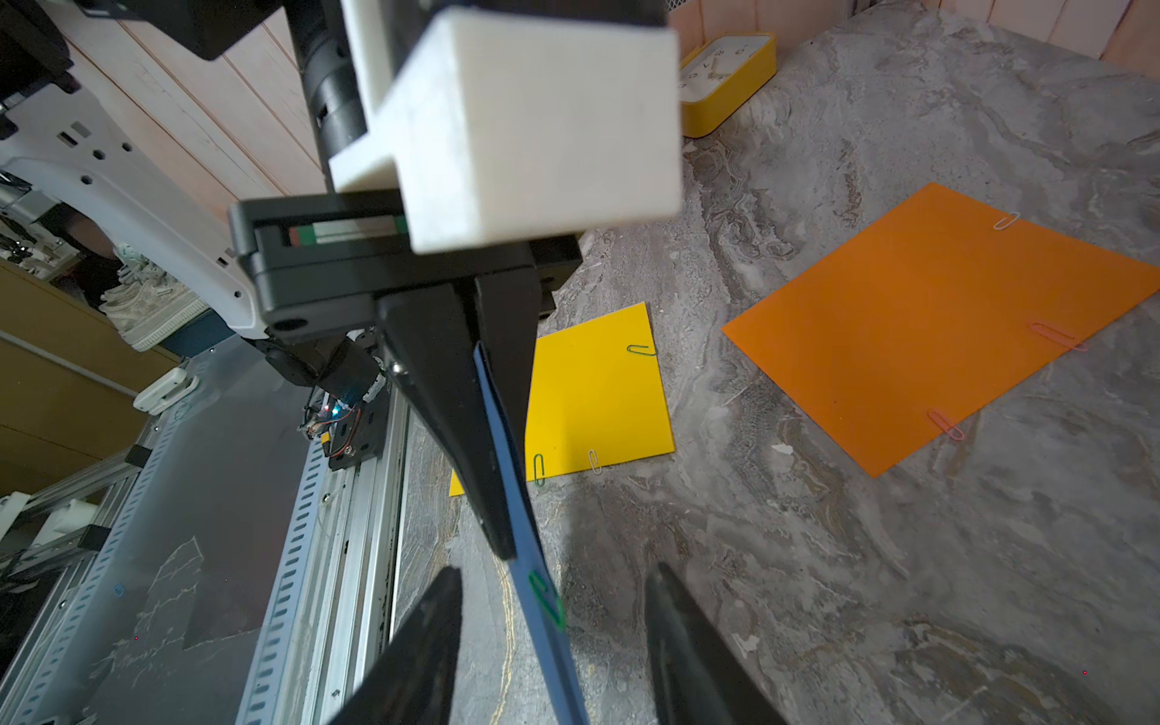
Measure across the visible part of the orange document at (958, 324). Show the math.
Physical size: about 16.2 cm
Opposite edges: (884, 216), (1005, 391)
Size in pixels = sqrt((1005 - 884)^2 + (391 - 216)^2) = 213 px
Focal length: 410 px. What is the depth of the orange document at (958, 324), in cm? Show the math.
Depth = focal length * physical size / size in pixels = 410 * 16.2 / 213 = 31.2 cm
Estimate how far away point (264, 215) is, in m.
0.09
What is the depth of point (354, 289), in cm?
9.4
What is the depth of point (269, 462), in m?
0.53
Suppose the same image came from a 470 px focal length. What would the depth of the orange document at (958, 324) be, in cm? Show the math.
Depth = focal length * physical size / size in pixels = 470 * 16.2 / 213 = 35.7 cm
